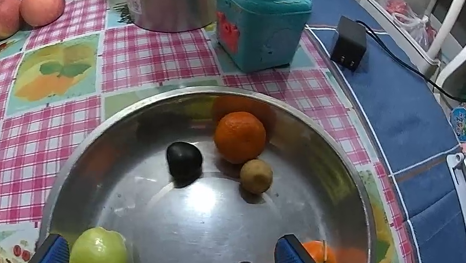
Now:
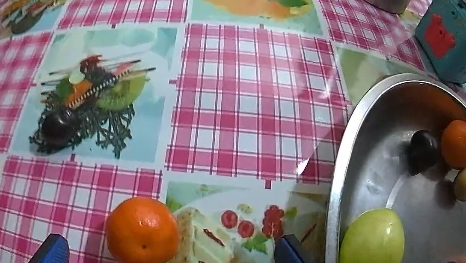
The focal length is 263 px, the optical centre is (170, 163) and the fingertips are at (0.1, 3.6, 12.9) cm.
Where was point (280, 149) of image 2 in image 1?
[44, 199]
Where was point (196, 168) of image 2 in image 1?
[0, 222]
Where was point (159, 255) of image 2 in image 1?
out of view
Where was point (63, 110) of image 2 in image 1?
out of view
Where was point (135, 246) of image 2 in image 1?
out of view
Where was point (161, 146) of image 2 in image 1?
out of view
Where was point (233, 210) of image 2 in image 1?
[18, 244]
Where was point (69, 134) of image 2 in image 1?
out of view
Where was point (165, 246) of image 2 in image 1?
out of view
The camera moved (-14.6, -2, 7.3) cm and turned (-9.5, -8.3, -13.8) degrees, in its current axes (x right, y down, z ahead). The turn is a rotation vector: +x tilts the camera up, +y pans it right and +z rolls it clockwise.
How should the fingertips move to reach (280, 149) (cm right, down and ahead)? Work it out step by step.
In image 1: (44, 199)
Lens distortion: too large to triangulate
Depth ~ 15.1 cm
Right of the camera ~ 6.8 cm
Down from the camera ~ -0.8 cm
Offset = (right, down, depth) - fingertips = (6.8, -0.8, 15.1) - (0.1, 3.6, 12.9) = (6.7, -4.4, 2.2) cm
Between the fingers? no
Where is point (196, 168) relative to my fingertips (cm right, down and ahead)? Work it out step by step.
In image 1: (0, 222)
Lens distortion: too large to triangulate
Depth ~ 15.3 cm
Right of the camera = (x - centre x) * depth / focal length = (196 - 170) * 15.3 / 263 = 1.5 cm
Down from the camera = (y - centre y) * depth / focal length = (168 - 163) * 15.3 / 263 = 0.3 cm
Offset = (right, down, depth) - fingertips = (1.5, 0.3, 15.3) - (0.1, 3.6, 12.9) = (1.4, -3.3, 2.4) cm
Between the fingers? no
